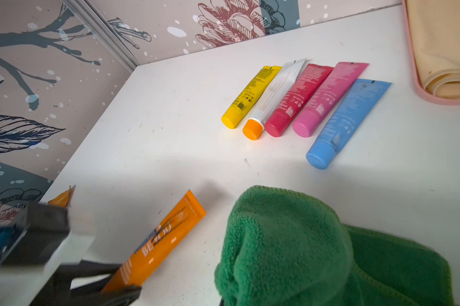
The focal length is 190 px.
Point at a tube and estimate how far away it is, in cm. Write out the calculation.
Position in the image: (164, 240)
Edge pixels: (146, 242), (165, 258)
Size in pixels = √((165 − 146)² + (258 − 242)²) = 25 px
Real size ≈ 2.7 cm
Depth = focal length × real size ÷ size in pixels = 190 × 2.7 ÷ 25 = 20.5 cm
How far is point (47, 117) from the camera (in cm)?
55.5
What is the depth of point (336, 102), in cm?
26.6
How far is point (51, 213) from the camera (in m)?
0.13
